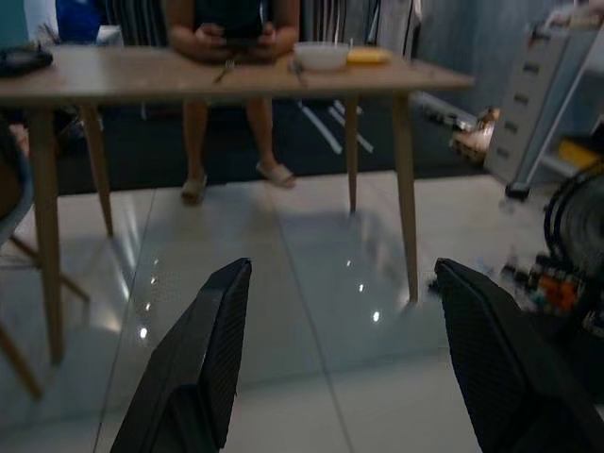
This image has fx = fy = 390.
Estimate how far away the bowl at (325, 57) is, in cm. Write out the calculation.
Real size ≈ 12.5 cm
Endpoints: (294, 57), (346, 57)
Apparent size = 346 - 294 = 52 px
Distance from the camera = focal length * real size / apparent size = 390 * 12.5 / 52 = 93.8 cm
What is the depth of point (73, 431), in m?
0.866
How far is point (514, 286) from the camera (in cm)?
132.5
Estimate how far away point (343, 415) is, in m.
0.916
